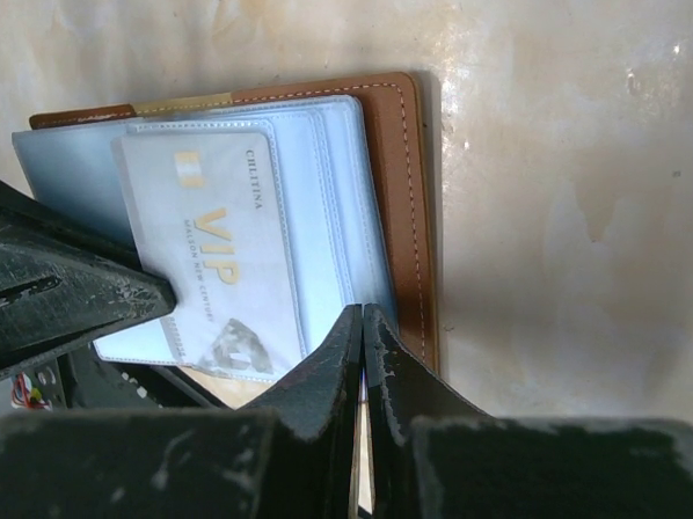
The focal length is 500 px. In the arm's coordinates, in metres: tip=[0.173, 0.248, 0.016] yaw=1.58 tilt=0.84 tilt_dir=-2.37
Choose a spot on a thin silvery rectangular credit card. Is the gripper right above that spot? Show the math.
Thin silvery rectangular credit card: pixel (196, 176)
Where the gripper would land: (381, 305)
Gap right in the image: about -0.052 m
Gap up in the image: about 0.037 m
Image right, in the arm's axes = (cos(yaw), sin(yaw)) = (cos(1.58), sin(1.58)) = (-0.009, 1.000)
Image up, in the arm's axes = (-sin(yaw), cos(yaw)) = (-1.000, -0.009)
Move = gap right * image right + gap up * image up = -0.052 * (-0.009, 1.000) + 0.037 * (-1.000, -0.009) = (-0.037, -0.052) m
Target = tip + move = (0.173, 0.248) + (-0.037, -0.052) = (0.136, 0.196) m
Length of the move = sqrt((-0.037)^2 + (-0.052)^2) = 0.064 m
Lined up (within 0.02 m)? 0.064 >= 0.02, so no
